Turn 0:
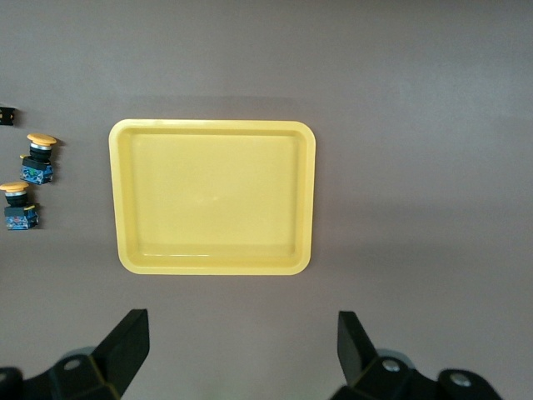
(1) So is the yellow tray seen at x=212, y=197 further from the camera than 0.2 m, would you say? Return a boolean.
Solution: true
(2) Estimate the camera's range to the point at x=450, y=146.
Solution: 0.557 m
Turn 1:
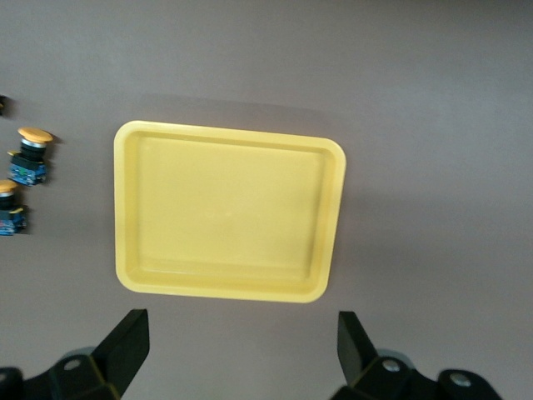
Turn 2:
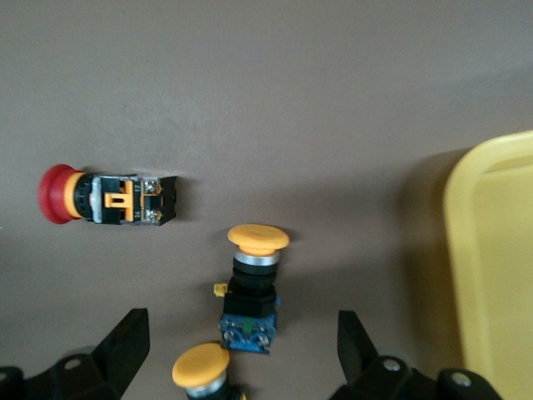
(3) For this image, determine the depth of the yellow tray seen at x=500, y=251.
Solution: 0.214 m
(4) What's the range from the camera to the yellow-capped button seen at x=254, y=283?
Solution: 0.196 m
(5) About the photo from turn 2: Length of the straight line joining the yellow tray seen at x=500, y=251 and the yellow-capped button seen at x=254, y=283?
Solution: 0.166 m
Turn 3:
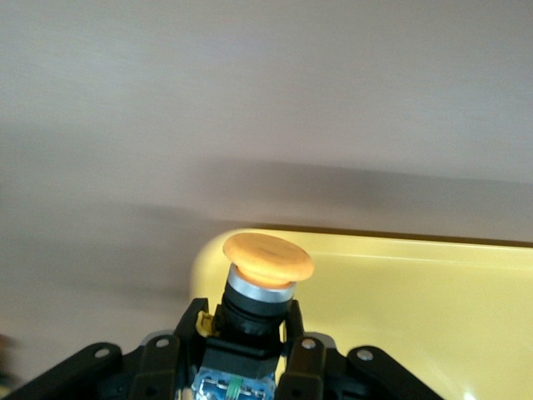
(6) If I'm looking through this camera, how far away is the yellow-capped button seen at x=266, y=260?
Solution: 0.129 m
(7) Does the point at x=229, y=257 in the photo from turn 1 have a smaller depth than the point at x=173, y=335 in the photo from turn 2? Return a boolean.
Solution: false
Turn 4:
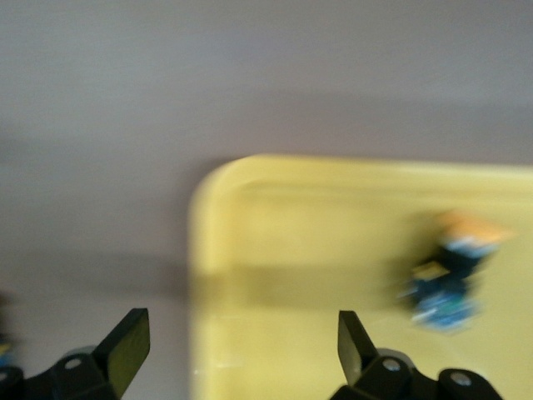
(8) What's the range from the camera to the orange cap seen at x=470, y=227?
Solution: 0.220 m
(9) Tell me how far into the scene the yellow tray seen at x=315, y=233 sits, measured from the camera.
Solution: 0.227 m
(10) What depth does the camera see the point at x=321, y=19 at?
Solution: 0.197 m
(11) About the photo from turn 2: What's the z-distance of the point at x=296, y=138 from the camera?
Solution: 0.215 m
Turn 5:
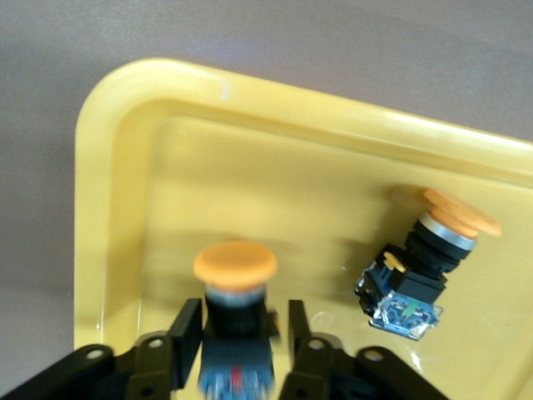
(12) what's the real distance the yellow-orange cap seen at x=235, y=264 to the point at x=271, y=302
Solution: 0.054 m
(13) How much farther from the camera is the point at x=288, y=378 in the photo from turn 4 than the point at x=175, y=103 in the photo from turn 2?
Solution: 0.040 m
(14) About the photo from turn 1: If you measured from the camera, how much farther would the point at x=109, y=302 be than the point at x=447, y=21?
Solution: 0.077 m
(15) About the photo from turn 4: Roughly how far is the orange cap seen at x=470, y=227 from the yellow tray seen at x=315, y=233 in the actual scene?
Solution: 0.106 m
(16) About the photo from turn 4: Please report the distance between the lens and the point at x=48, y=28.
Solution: 0.193 m
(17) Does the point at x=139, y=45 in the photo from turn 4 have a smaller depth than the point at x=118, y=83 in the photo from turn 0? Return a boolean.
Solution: true
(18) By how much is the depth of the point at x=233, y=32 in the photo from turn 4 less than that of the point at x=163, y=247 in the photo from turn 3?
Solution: 0.036 m
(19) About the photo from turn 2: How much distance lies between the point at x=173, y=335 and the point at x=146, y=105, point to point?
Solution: 0.163 m
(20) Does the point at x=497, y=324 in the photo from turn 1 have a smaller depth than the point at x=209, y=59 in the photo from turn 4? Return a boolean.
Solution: false
